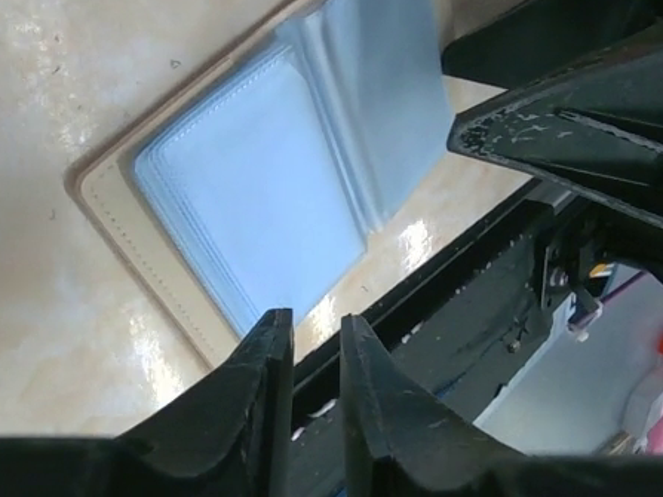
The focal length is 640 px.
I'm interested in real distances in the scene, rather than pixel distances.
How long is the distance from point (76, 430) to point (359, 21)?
159mm

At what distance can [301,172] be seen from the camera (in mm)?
210

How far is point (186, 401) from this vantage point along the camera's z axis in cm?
9.2

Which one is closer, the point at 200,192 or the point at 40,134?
the point at 40,134

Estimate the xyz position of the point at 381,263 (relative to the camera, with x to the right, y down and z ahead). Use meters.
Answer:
(0.022, 0.007, 0.285)

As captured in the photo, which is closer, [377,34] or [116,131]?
[116,131]

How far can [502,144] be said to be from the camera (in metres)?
0.214

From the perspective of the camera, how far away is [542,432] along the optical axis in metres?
0.550

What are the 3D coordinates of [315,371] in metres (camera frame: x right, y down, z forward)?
(-0.007, 0.055, 0.285)

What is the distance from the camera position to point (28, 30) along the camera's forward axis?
144 mm

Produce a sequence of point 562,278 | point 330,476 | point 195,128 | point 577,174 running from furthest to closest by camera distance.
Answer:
point 562,278
point 330,476
point 577,174
point 195,128

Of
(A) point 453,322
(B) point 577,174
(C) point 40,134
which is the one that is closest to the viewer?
(C) point 40,134

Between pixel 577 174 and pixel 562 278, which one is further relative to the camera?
pixel 562 278

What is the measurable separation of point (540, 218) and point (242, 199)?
25.3 cm

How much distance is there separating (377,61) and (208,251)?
0.299 feet

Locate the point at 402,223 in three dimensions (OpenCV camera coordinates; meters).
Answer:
(0.031, -0.011, 0.287)

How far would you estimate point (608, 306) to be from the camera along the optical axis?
568 mm

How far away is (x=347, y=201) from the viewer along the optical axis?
9.21 inches

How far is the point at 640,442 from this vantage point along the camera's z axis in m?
0.824

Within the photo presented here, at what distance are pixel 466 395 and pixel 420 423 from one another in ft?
1.073

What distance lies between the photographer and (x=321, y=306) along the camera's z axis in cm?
26.2

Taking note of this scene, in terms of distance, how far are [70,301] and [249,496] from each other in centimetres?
12.7

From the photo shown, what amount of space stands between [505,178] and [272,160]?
184 millimetres
